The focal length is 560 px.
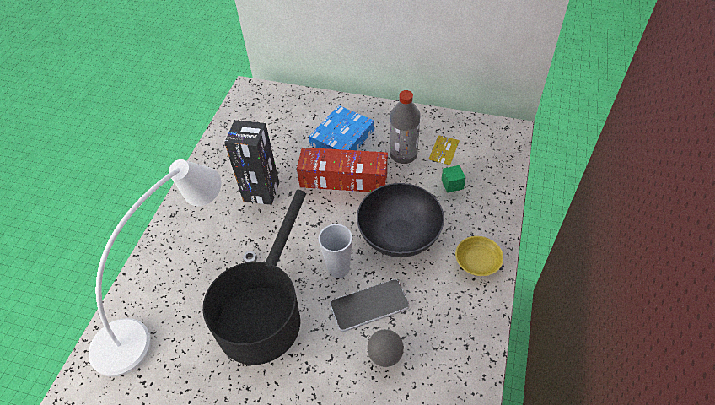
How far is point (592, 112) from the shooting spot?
258.5 centimetres

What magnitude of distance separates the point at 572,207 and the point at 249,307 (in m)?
0.959

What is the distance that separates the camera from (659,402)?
0.730 metres

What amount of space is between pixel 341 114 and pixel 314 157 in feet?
0.609

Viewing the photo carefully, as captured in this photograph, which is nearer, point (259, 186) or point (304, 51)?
point (259, 186)

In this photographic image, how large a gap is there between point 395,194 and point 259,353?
1.478ft

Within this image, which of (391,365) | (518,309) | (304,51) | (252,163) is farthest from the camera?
(518,309)

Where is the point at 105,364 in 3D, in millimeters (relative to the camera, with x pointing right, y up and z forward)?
(-467, -299, 1047)

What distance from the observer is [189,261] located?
1.201 m

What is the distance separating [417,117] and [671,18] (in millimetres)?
511

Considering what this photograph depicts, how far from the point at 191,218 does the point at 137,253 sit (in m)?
0.136

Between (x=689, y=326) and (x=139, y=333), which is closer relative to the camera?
(x=689, y=326)

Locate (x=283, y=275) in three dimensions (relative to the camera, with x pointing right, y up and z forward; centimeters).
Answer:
(-14.0, -13.8, 107.1)

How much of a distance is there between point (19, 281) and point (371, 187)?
5.263ft

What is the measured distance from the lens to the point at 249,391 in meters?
1.023

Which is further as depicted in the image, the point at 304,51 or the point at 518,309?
the point at 518,309

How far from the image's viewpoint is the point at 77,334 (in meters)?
1.999

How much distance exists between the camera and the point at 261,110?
1478 mm

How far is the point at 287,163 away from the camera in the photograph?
136.2cm

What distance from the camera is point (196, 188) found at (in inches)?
41.81

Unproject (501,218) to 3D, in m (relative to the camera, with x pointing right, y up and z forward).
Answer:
(0.315, -0.036, 1.238)

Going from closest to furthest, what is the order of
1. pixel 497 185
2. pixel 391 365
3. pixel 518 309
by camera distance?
pixel 391 365 → pixel 497 185 → pixel 518 309

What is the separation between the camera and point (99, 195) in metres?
2.390
